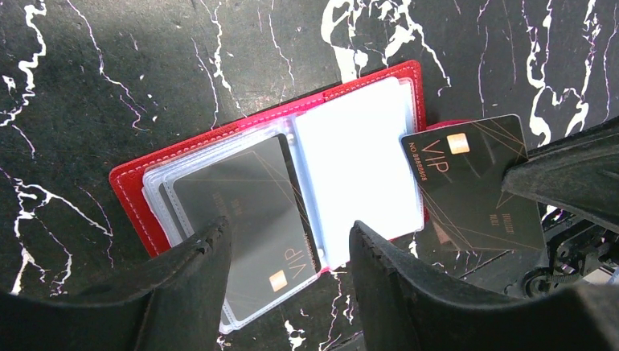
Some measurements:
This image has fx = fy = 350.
Which has the larger depth value, the surface at (292,45) or the dark card at (470,188)? Use a full sentence.
Looking at the surface at (292,45) and the dark card at (470,188), the one further back is the dark card at (470,188).
Of the two, the surface at (532,26) and the surface at (196,350), which is closest to the camera? Use a full sentence.
Between the surface at (532,26) and the surface at (196,350), the lens is nearest to the surface at (196,350).
Of the surface at (37,233) and the surface at (198,350), which lies nearer to the camera? Use a full sentence.
Of the surface at (37,233) and the surface at (198,350), the lower depth value goes to the surface at (198,350).
What distance separates the surface at (600,161) from the camera in centimetres? Round it. Tell me briefly.
The surface at (600,161) sits 14 centimeters from the camera.
depth from camera for the surface at (33,222)
Answer in centimetres. Round it. Use a full sentence.
Looking through the camera, the surface at (33,222) is about 13 centimeters away.
Work out how far the dark card at (470,188) is from the surface at (198,350). Answer in centimetres. Round it. Use a full sentence.
The surface at (198,350) lies at a distance from the dark card at (470,188) of about 15 centimeters.
Compute the norm of the vector from the surface at (196,350) to the surface at (37,233). Answer in centimetres. Round it. Use a full sentence.
In the real scene, the surface at (196,350) and the surface at (37,233) are separated by 10 centimeters, point to point.
Please estimate how far the surface at (33,222) lies from the surface at (532,26). Answer in centimetres. Round it. Use a full sentence.
The Euclidean distance from the surface at (33,222) to the surface at (532,26) measures 28 centimeters.
